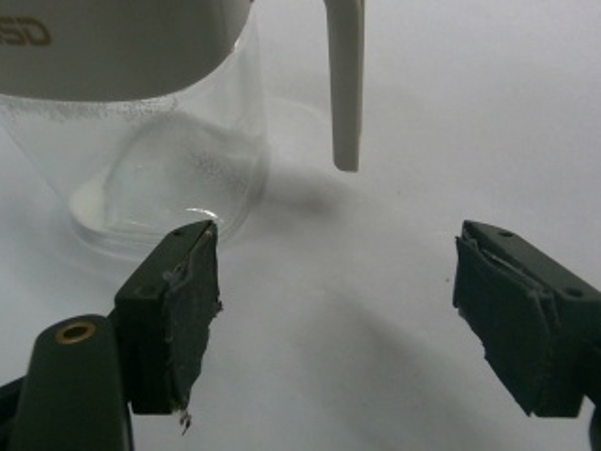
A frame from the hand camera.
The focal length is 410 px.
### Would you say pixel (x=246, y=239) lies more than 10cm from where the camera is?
yes

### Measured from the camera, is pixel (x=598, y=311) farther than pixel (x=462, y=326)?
no

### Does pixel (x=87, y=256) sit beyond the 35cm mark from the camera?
no

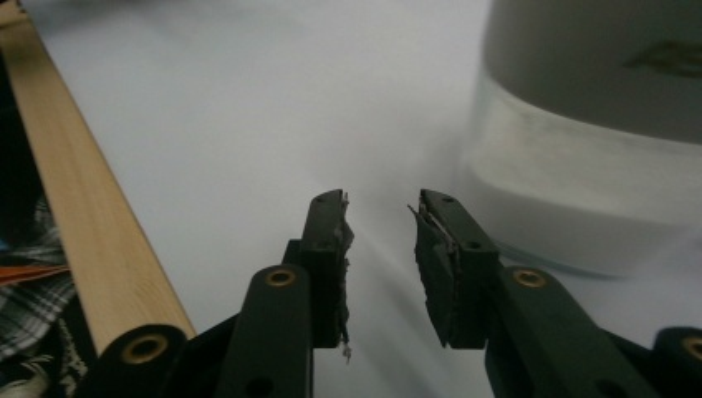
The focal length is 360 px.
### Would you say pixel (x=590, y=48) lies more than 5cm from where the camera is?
yes

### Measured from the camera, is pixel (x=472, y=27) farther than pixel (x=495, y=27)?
yes

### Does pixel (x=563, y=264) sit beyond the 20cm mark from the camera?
no

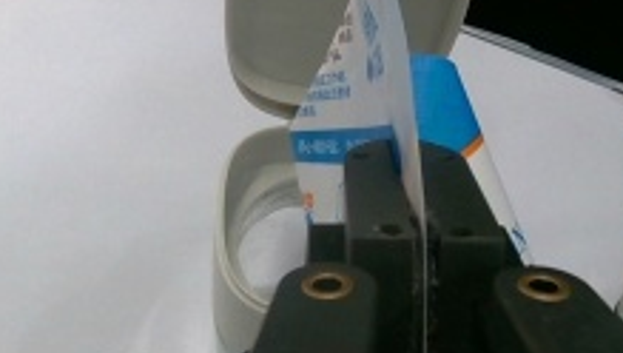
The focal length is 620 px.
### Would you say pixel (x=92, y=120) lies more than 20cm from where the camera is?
yes

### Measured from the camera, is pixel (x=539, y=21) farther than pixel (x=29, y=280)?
yes

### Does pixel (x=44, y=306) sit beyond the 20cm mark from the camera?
yes

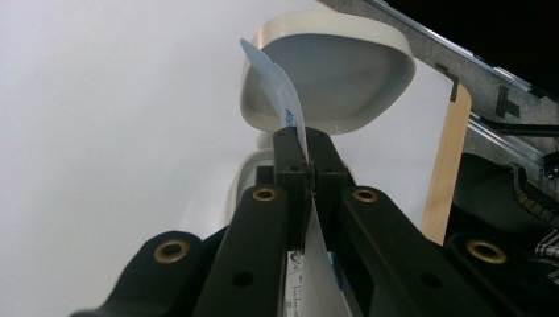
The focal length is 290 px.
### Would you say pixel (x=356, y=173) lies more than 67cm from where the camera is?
no

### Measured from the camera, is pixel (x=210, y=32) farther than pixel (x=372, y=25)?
yes

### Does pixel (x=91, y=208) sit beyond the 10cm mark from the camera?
yes

